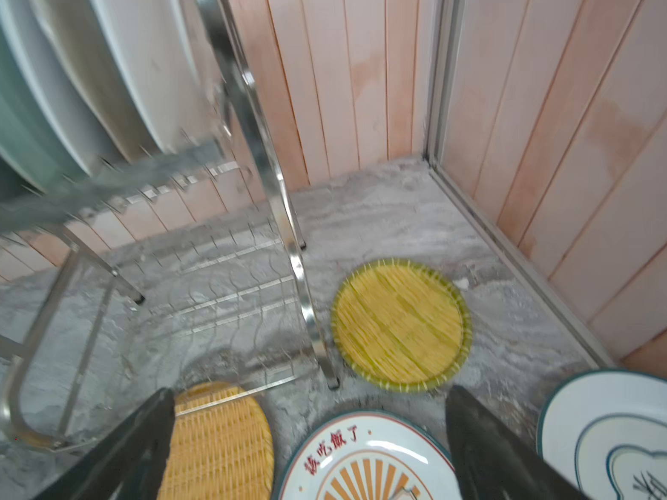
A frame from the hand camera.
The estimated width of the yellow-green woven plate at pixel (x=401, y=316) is 17 centimetres.
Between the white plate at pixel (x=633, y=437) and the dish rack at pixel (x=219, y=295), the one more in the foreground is the white plate.
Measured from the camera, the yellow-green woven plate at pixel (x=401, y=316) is 39 centimetres away.
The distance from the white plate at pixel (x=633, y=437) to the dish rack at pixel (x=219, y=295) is 52 centimetres.
